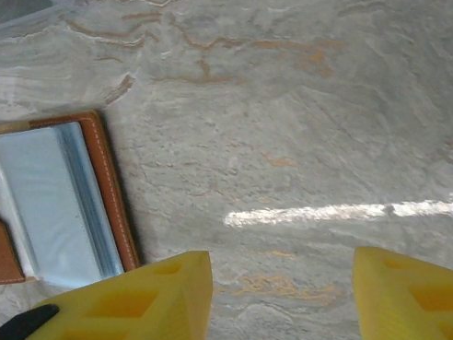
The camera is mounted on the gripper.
The camera is separated from the brown cover at (2,269) by 23.6 centimetres.
The lateral and vertical move bringing the gripper in line with the brown cover at (2,269) is 18.4 centimetres to the left and 11.3 centimetres down.
